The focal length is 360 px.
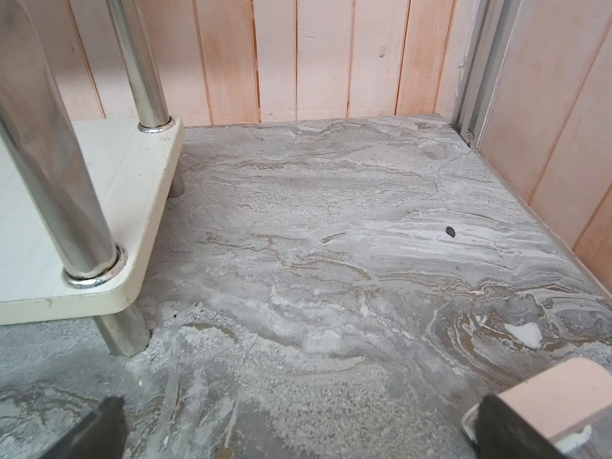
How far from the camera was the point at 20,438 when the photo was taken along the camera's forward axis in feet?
0.645

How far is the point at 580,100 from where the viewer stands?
315 millimetres

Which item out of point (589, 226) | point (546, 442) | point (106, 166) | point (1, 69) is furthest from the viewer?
point (589, 226)

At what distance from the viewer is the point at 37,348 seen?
0.236 m

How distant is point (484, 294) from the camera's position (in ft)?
0.857

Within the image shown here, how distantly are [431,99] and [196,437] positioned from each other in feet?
1.455

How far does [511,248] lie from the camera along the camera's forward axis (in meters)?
0.296

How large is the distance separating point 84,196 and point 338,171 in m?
0.262

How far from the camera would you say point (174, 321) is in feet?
0.816

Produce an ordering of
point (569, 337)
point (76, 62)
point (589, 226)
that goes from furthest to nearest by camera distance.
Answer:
point (76, 62) > point (589, 226) > point (569, 337)

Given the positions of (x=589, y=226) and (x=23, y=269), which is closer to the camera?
(x=23, y=269)

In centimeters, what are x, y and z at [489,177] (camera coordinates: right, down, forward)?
(19.1, -5.2, 37.4)

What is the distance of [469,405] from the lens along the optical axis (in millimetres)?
204

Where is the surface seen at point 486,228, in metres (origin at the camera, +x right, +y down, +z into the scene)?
(0.157, -0.001, 0.313)

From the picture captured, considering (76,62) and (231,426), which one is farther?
(76,62)

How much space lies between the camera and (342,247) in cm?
29.8

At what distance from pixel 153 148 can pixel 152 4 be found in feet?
0.710

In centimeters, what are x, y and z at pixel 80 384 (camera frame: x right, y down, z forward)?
(-13.5, 8.6, 21.8)

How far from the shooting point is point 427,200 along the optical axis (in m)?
0.345

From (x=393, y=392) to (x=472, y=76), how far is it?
378 millimetres

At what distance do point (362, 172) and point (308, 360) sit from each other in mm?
214

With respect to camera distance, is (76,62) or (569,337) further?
(76,62)

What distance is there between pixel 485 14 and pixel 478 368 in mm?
373
